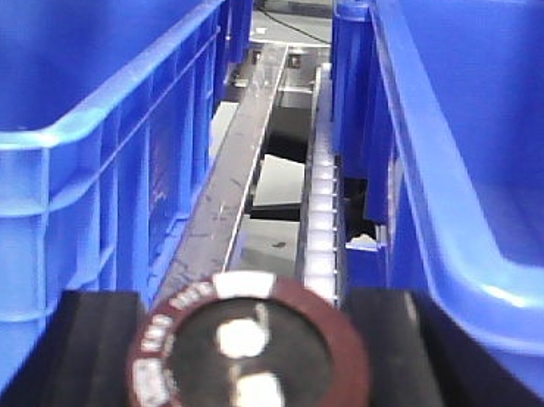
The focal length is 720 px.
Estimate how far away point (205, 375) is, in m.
0.08
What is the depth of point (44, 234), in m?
0.27
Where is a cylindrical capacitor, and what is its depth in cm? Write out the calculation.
Pixel: (249, 373)
Endpoints: (130, 396), (368, 396)
Size in the image = 368 - 130 = 238 px
True size: about 2.7 cm
Distance from the camera = focal length * true size / size in the image = 720 * 2.7 / 238 = 8.2 cm
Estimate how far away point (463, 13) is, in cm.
59.0
